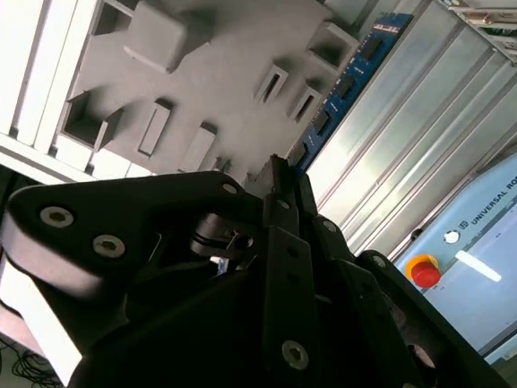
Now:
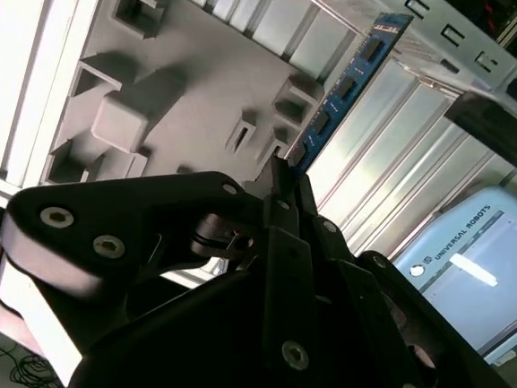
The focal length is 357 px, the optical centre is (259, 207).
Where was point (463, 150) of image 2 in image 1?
[504, 106]
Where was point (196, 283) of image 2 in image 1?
hidden
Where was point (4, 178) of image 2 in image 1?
[14, 137]
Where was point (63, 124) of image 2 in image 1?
[79, 74]
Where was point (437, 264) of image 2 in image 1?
[473, 230]
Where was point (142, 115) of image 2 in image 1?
[183, 25]
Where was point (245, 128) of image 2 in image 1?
[277, 75]
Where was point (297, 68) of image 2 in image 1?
[333, 11]
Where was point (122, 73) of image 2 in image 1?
hidden
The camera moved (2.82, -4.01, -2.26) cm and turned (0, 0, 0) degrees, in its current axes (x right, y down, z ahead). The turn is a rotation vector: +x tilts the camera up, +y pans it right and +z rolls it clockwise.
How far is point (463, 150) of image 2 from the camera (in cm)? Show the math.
In image 1: (504, 106)
Lens distortion: small
With the camera's turn undone = (504, 106) rotated by (0, 0, 0) degrees = (504, 106)
Shift in y = 106 - 150 = -44 px
Pixels from centre = 106 - 207 = -101 px
Depth = (focal length × move down - pixels from centre × move ahead) / shift = (357 × (-4.01) - (-101) × (-2.26)) / (-44) = (-1431.57 - 228.26) / (-44) = -1659.83 / (-44) = 37.7 cm
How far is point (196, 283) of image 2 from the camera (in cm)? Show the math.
In image 1: hidden, so can't triangulate
Depth by eye ≈ 46.1 cm
